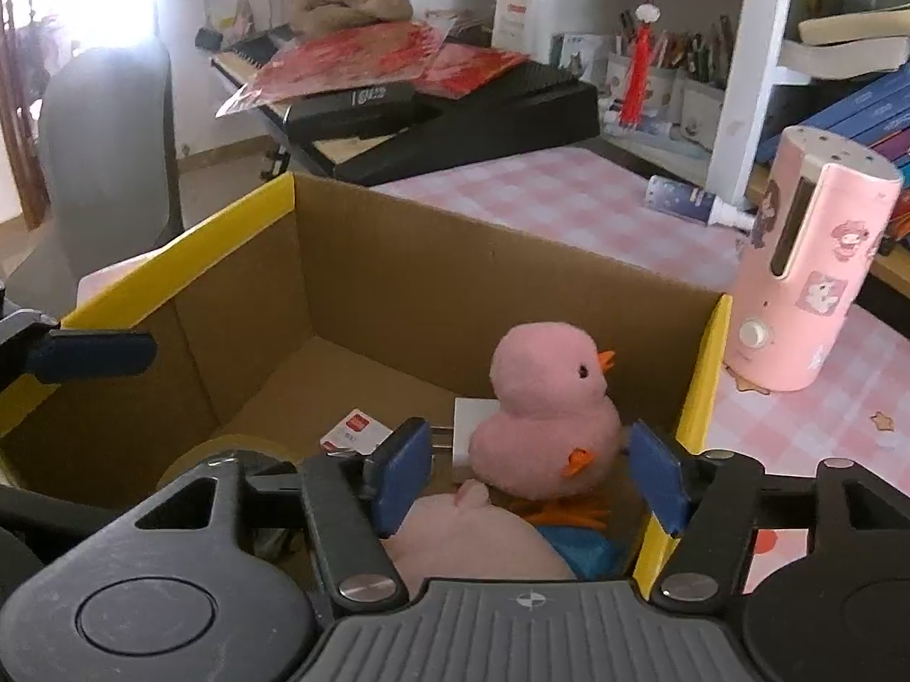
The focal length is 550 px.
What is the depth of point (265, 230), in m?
0.265
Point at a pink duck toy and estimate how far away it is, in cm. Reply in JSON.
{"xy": [553, 435], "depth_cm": 20.7}
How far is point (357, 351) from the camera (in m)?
0.327
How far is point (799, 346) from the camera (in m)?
0.312
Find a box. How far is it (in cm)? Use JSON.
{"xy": [317, 300], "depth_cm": 31.6}
